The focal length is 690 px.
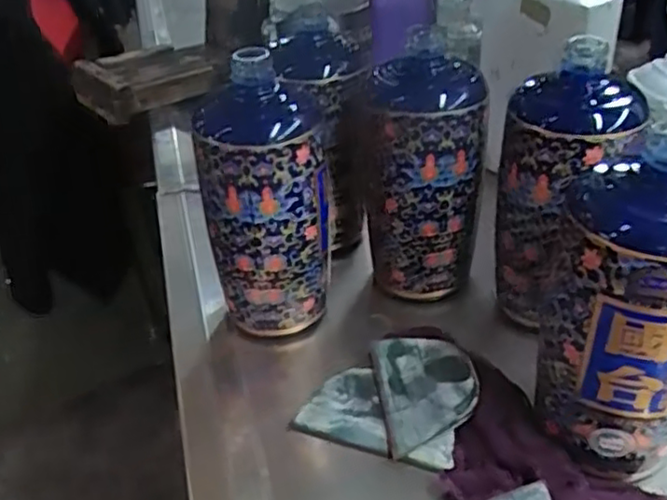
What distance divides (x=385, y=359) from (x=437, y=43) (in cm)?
20.9

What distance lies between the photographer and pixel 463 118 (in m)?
0.436

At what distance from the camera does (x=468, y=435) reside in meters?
0.395

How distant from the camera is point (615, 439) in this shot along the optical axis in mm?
354

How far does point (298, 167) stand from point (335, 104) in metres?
0.102

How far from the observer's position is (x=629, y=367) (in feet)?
1.063

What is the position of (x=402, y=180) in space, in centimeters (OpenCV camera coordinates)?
(4.6, -4.6, 45.6)

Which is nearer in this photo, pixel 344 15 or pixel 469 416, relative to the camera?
pixel 469 416

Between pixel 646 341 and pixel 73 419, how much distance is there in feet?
3.520

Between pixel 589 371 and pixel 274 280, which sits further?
pixel 274 280

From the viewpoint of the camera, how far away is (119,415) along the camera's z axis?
1180mm

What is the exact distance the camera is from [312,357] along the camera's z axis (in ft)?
1.628

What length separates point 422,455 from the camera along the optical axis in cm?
39.4

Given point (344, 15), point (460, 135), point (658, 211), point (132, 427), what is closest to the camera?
point (658, 211)

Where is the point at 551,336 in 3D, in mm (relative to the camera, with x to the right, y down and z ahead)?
(115, 45, 361)

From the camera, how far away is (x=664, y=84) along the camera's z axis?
24.38 inches

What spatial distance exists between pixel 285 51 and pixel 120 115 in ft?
1.217

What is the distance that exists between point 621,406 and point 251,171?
9.32 inches

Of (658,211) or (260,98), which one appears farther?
(260,98)

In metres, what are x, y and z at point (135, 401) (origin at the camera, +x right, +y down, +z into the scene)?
(-0.345, 0.264, 1.196)

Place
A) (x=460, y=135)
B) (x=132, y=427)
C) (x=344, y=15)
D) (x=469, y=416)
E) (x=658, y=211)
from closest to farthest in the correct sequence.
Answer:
1. (x=658, y=211)
2. (x=469, y=416)
3. (x=460, y=135)
4. (x=344, y=15)
5. (x=132, y=427)

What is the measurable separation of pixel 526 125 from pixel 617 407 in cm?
17.2

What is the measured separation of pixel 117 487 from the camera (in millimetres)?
1091
